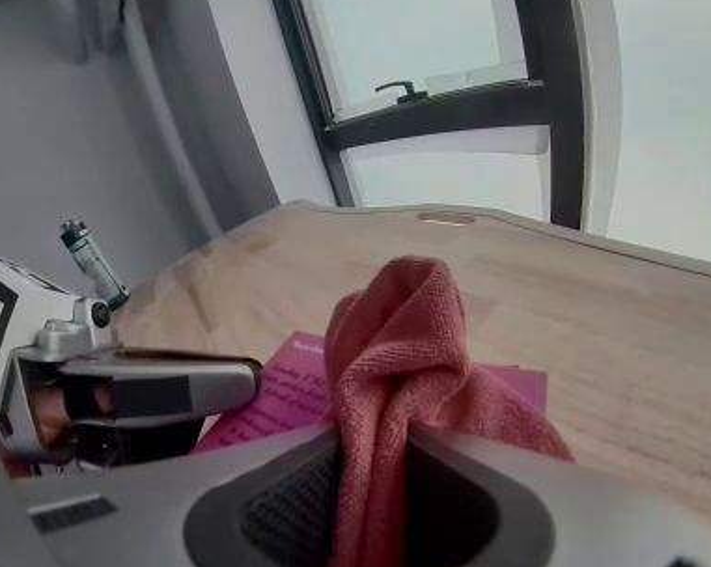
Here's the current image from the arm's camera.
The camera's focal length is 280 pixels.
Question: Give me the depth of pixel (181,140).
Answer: 127.7 cm.

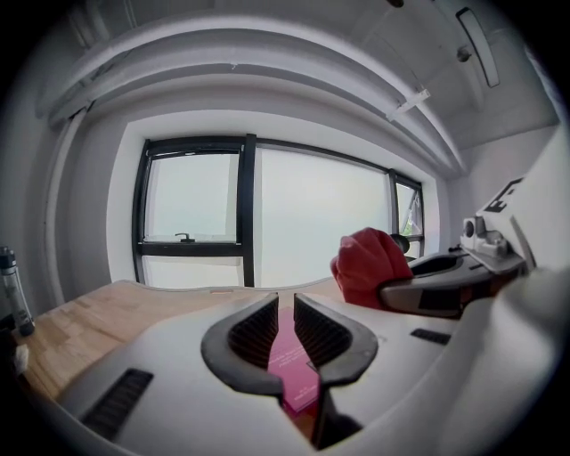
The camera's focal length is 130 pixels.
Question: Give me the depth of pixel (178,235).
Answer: 87.0 cm.

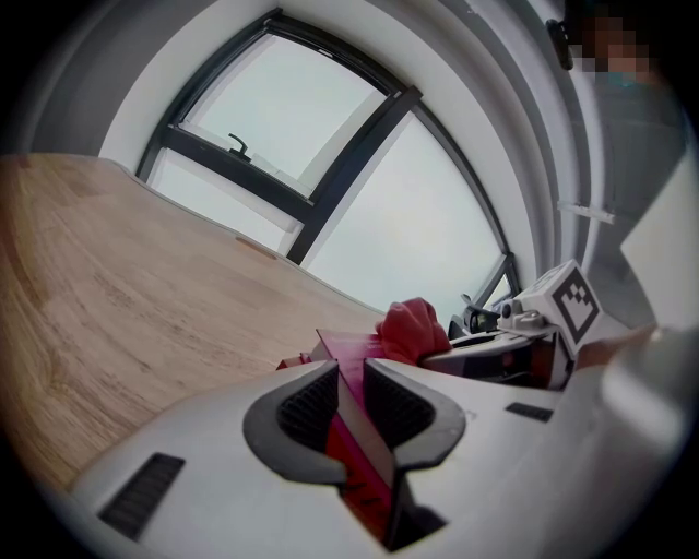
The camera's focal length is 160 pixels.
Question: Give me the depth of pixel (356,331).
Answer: 32.9 cm.

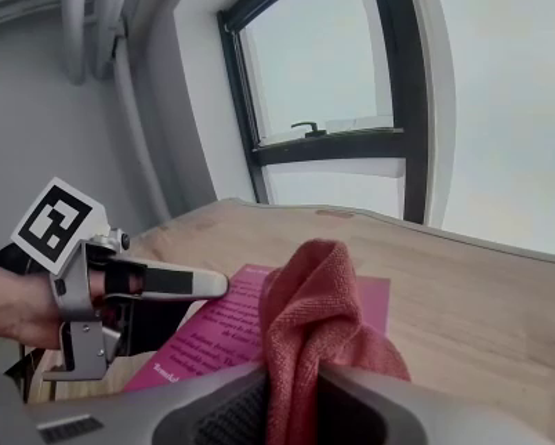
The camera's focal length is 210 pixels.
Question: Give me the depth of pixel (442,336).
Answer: 15.4 cm.

